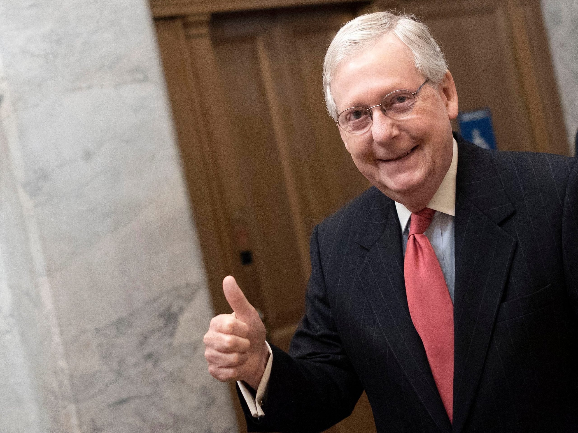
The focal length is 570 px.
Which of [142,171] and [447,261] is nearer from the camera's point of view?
[447,261]

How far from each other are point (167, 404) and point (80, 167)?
97 centimetres

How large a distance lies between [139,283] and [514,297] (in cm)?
147

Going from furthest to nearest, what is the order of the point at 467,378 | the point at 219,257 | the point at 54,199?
the point at 219,257
the point at 54,199
the point at 467,378

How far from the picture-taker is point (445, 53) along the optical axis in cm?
335

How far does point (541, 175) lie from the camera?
1235 millimetres

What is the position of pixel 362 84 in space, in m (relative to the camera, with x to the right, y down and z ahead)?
(0.16, -0.28, 1.22)

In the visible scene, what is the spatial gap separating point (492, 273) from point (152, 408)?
1517 millimetres

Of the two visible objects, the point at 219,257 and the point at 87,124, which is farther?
the point at 219,257

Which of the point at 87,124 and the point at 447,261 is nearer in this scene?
the point at 447,261

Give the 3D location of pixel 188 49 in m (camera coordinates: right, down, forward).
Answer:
(-0.47, -0.78, 2.67)

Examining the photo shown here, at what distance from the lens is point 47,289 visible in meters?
2.08

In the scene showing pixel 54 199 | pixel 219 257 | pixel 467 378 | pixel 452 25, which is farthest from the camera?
pixel 452 25

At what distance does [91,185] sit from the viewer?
2.14m

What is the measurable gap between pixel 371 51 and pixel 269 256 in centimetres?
173

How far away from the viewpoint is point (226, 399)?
2.33m

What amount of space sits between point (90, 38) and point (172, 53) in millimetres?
514

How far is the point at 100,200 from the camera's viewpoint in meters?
2.16

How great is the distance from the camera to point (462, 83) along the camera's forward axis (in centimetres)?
340

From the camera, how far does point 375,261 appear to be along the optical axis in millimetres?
1379

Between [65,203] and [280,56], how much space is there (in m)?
1.38

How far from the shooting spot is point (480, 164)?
4.32 ft

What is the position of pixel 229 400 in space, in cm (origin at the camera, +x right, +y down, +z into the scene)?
(-24, 75, 234)
